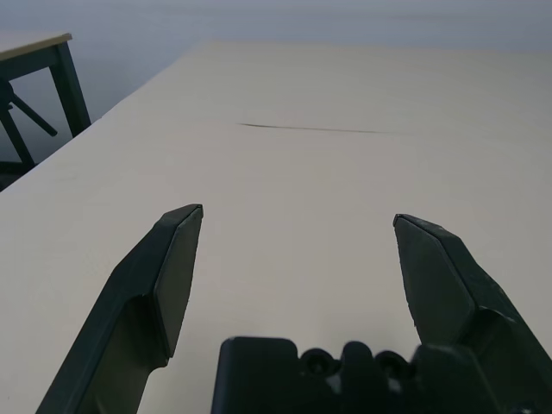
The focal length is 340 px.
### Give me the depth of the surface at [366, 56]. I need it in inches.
It's roughly 27.3 in from the lens.

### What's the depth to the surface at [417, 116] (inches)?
Roughly 16.8 in from the viewpoint.

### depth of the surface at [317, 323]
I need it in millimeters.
About 187 mm.

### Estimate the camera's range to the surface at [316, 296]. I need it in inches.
Close to 7.9 in.

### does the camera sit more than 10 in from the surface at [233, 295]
No.

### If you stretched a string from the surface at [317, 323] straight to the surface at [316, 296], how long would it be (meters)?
About 0.019 m apart.

